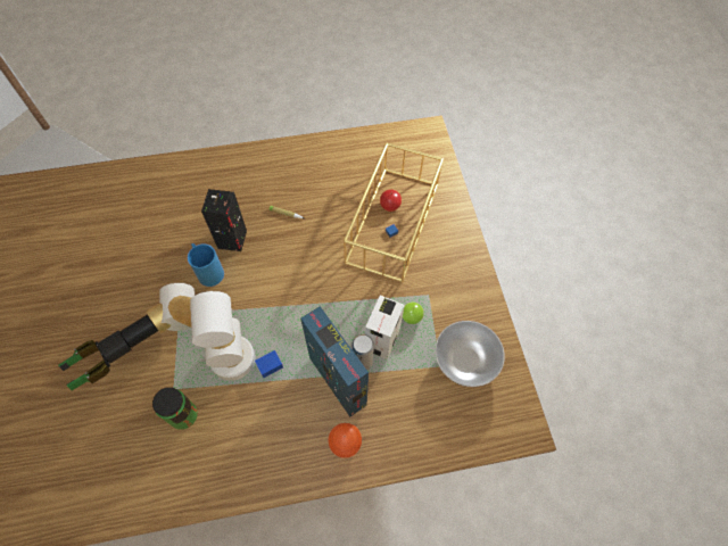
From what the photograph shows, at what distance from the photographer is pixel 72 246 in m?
1.600

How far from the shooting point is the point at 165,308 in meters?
1.386

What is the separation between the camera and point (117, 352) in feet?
4.423

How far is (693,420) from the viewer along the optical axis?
2.097m

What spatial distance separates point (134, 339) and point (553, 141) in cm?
221.5

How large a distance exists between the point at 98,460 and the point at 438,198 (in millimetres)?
1168

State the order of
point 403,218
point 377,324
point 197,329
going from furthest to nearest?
point 403,218
point 377,324
point 197,329

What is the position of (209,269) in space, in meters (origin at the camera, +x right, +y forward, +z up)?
(-0.413, 1.465, 0.011)

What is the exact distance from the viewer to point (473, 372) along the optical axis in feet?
4.682

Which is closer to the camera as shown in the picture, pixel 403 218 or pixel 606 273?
pixel 403 218

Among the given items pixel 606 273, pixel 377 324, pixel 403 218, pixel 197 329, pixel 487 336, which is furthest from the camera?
pixel 606 273

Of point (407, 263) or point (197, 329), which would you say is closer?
point (197, 329)

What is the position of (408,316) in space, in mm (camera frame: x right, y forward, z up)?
(119, 1453, -116)

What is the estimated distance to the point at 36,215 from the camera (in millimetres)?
1649

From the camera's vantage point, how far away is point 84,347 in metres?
1.381

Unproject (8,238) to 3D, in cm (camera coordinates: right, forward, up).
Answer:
(-104.6, 161.0, 10.2)

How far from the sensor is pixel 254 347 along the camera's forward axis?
1458 mm

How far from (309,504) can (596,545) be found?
100.4cm

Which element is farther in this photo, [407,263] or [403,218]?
[403,218]

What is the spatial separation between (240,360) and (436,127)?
1016mm

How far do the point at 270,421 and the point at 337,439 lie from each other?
195mm

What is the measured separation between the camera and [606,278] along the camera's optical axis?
238.4 cm

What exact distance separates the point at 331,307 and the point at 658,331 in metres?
1.517
